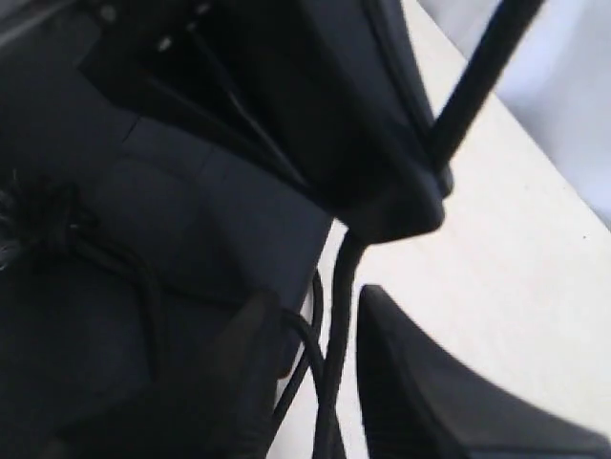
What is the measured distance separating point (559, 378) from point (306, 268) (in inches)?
8.38

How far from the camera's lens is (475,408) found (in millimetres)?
64

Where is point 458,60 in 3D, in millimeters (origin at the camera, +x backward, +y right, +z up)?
(-429, 139, 135)

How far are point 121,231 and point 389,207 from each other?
0.144 metres

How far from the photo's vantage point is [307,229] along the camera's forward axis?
23.6 centimetres

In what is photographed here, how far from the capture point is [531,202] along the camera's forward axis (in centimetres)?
38.4

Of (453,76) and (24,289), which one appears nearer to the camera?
(24,289)

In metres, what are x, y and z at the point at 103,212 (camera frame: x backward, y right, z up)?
(-0.207, -0.088, -0.001)

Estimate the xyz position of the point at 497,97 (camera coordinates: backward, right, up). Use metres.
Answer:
(-0.429, 0.175, 0.102)

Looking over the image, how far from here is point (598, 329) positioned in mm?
350

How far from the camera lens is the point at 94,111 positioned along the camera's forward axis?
226 millimetres

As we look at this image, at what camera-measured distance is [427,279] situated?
32.0cm

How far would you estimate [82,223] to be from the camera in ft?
0.654

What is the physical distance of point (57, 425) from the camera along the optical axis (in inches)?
6.66

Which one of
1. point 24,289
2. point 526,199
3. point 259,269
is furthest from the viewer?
point 526,199

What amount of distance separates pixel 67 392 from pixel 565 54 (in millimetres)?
394

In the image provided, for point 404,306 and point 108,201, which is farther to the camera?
point 404,306

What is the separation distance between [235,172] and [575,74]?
294mm

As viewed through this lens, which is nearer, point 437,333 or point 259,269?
point 259,269

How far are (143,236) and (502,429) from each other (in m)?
0.179

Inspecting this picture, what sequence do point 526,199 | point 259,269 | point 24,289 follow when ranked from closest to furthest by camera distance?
point 24,289 → point 259,269 → point 526,199

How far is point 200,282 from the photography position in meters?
0.207

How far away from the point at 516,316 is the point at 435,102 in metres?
0.179
